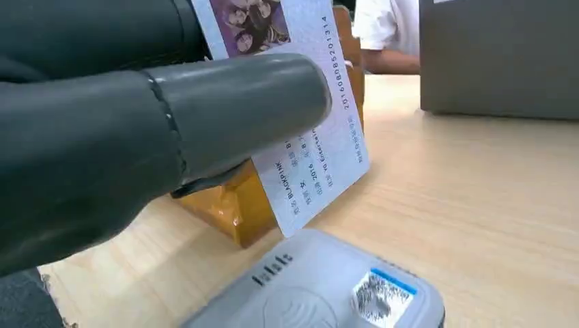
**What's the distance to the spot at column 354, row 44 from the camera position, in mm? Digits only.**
233

